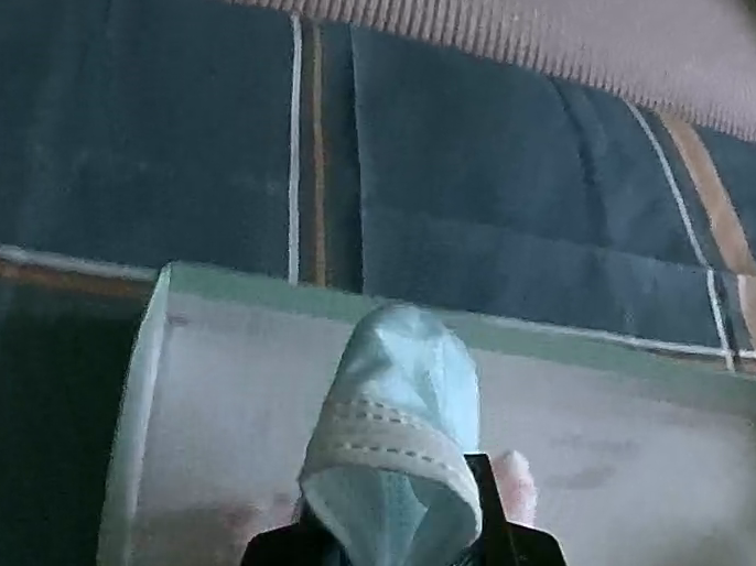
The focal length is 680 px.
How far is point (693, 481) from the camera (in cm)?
24.2
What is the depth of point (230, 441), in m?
0.190
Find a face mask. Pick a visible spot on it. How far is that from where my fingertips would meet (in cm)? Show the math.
Where the fingertips would meet: pixel (391, 480), depth ≈ 13.1 cm
Face mask: pixel (386, 478), depth ≈ 9.0 cm
Ahead = object depth − fingertip depth = 9.0 − 13.1 = -4.1 cm
Right of the fingertips ≈ -0.1 cm
Down from the fingertips ≈ -1.1 cm
Distance = √(ahead² + right² + down²) = √((-4.1)² + (-0.1)² + (-1.1)²) = 4.2 cm
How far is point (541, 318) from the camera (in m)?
0.253
